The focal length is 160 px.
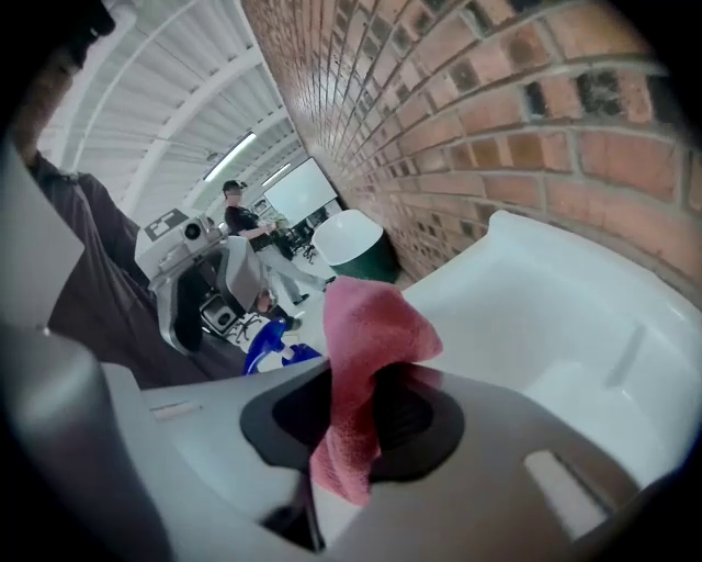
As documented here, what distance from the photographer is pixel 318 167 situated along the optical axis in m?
2.825

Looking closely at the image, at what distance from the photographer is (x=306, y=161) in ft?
9.065

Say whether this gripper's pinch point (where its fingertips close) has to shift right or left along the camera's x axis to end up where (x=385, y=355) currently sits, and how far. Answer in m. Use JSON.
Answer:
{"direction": "right", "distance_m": 0.023}

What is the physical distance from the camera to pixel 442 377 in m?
0.067

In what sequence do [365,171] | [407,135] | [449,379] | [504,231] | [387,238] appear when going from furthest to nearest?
[387,238]
[365,171]
[407,135]
[504,231]
[449,379]

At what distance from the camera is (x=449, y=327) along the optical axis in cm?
21.1

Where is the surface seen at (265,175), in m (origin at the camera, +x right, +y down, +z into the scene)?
(-2.848, -3.311, 4.527)

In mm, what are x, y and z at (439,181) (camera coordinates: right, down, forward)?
(216, -241, 359)

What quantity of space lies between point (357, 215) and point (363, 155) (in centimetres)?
124.9

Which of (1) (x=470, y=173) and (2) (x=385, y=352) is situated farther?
(1) (x=470, y=173)

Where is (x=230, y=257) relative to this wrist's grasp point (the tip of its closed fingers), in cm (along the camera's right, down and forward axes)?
(-9.3, -6.9, 1.0)

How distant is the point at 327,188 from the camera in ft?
9.966

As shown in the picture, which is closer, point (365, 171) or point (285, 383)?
point (285, 383)

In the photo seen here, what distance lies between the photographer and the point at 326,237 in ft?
6.574

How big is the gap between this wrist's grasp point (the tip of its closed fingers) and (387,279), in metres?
1.429

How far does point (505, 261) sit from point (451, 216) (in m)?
0.249

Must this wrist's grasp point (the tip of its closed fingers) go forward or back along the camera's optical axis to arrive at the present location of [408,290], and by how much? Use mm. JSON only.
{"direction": "forward", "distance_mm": 172}

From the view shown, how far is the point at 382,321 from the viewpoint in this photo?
89mm

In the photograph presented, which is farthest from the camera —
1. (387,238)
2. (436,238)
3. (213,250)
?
(387,238)

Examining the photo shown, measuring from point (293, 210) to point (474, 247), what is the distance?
3583 millimetres

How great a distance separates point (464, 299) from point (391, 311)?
19.7 centimetres

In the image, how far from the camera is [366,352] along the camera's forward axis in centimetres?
7.9

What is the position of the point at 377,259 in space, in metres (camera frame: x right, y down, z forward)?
(0.197, -0.142, 1.338)

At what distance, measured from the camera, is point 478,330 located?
7.28 inches

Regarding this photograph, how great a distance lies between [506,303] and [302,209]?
3616mm

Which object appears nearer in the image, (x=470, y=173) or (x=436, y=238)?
(x=470, y=173)

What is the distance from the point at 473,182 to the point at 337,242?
1716mm
